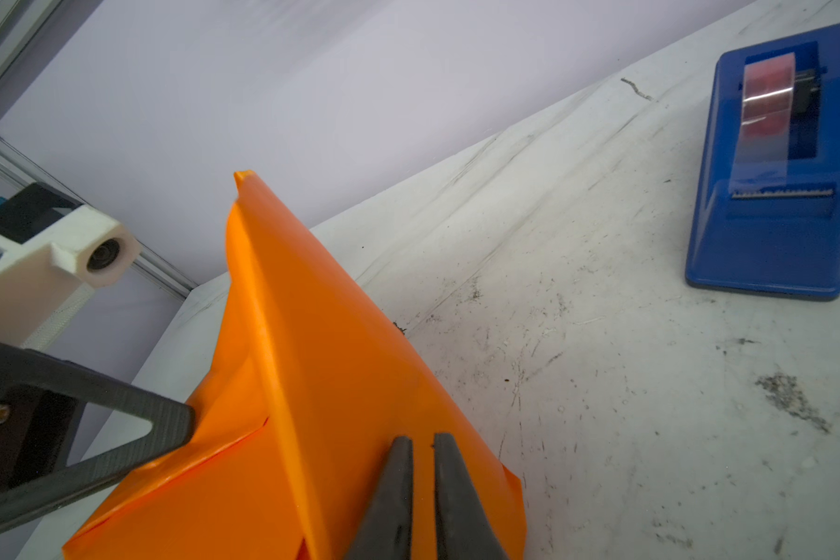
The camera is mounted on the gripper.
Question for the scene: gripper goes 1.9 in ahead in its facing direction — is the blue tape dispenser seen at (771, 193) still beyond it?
yes
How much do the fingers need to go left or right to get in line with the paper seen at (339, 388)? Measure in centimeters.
2.0 cm left
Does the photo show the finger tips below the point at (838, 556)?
no
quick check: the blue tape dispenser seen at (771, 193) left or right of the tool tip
right
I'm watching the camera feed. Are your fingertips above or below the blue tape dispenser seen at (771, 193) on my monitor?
below
